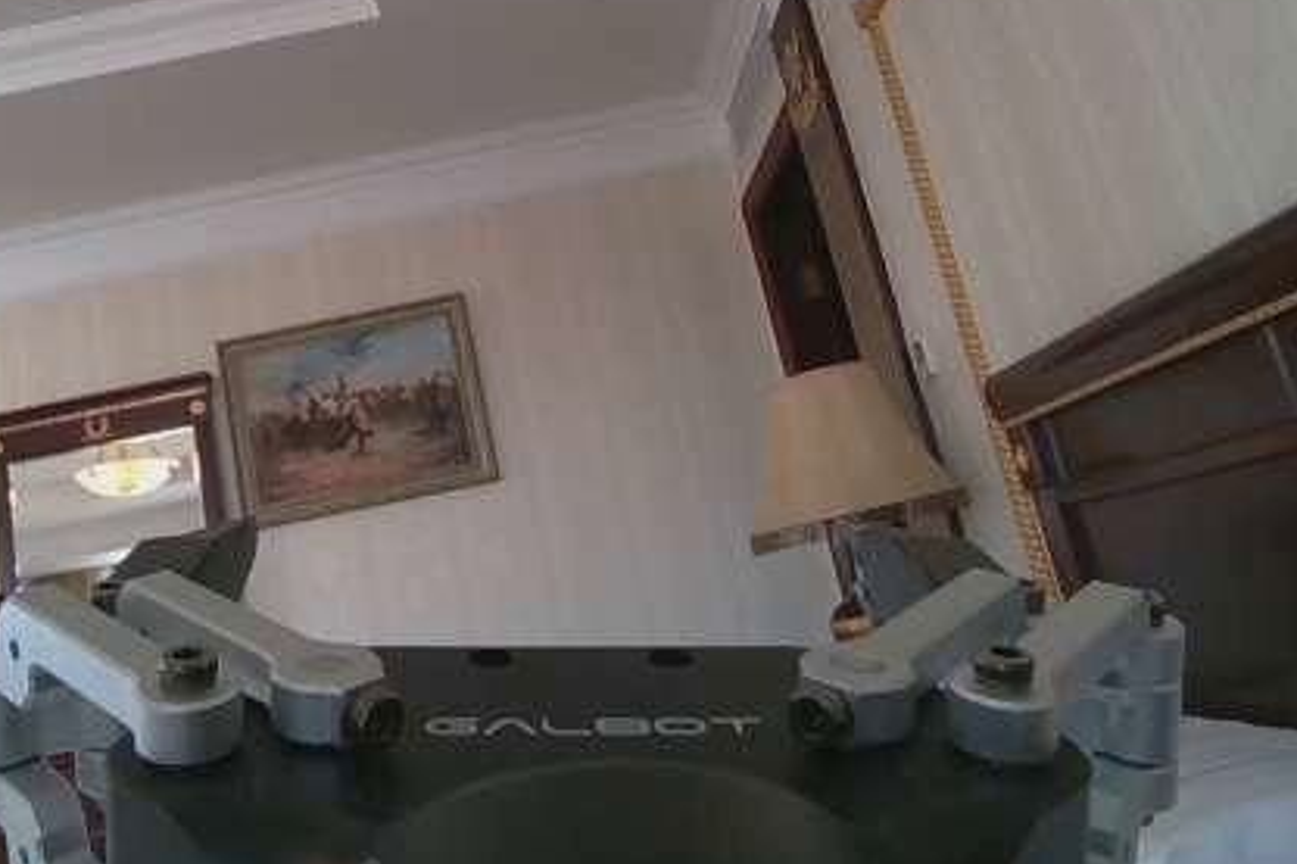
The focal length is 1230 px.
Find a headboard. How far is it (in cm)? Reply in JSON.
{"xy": [1264, 441], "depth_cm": 132.3}
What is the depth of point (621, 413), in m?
3.762
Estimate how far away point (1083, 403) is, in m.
1.727
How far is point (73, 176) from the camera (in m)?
3.653
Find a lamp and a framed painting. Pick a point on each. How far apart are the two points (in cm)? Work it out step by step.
Lamp: at (849, 456), depth ≈ 233.2 cm
Framed painting: at (356, 410), depth ≈ 379.8 cm
Difference in the image plane ≈ 110.4 cm
Depth difference = 379.8 − 233.2 = 146.6 cm
Total distance = √(difference in the image plane² + depth difference²) = √(110.4² + 146.6²) = 183.5 cm
